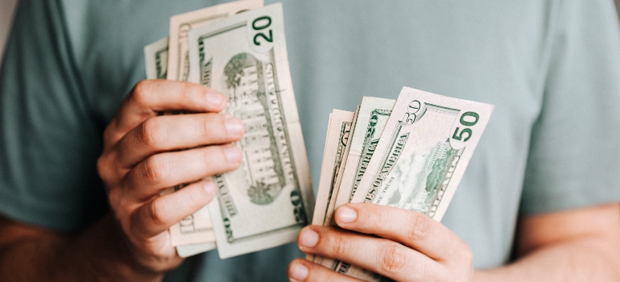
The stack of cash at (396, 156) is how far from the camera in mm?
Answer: About 353 mm.
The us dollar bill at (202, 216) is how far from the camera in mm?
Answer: About 388 mm.
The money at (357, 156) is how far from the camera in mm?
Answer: About 351 mm.
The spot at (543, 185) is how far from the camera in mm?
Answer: About 429 mm.
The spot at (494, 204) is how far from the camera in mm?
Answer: About 415 mm.
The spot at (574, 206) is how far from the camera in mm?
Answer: About 423 mm.
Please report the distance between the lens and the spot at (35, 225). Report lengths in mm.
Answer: About 486 mm.
